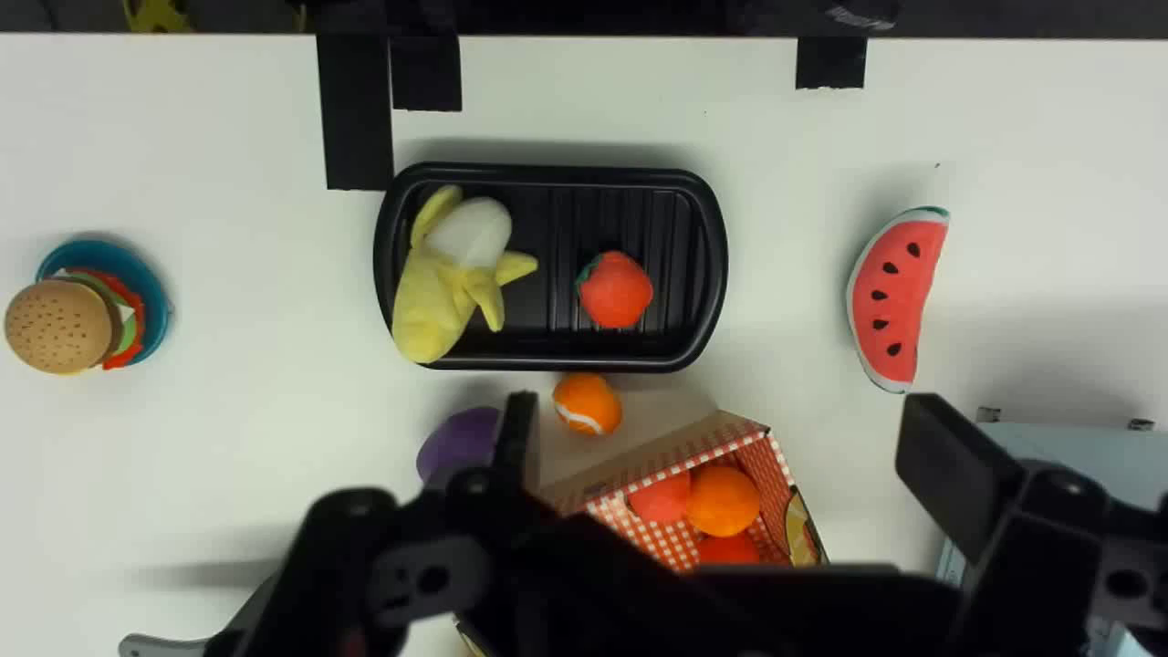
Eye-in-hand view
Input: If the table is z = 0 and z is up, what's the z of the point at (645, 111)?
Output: 0.0 inches
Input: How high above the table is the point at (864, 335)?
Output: 1.6 inches
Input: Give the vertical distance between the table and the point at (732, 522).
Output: 2.3 inches
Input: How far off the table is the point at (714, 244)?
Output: 1.0 inches
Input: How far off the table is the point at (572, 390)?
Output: 1.7 inches
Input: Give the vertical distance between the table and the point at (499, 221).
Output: 1.5 inches
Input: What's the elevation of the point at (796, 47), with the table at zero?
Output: 0.0 inches
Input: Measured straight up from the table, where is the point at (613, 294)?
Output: 1.9 inches
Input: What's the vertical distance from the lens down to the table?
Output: 20.0 inches
